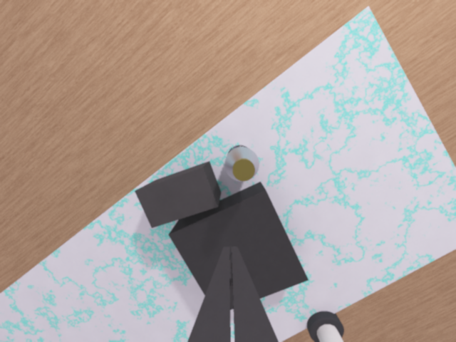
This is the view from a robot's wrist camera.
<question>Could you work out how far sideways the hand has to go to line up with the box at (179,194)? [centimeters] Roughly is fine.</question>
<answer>Left: 9 centimeters</answer>
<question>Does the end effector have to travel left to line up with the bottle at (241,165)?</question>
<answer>Nope</answer>
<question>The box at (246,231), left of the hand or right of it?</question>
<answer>Right</answer>
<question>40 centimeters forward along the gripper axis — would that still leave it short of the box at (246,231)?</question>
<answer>Nope</answer>
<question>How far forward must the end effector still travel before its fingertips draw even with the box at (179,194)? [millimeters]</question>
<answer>166 millimeters</answer>
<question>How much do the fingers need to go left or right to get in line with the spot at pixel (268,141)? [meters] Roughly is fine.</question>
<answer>Right: 0.09 meters</answer>
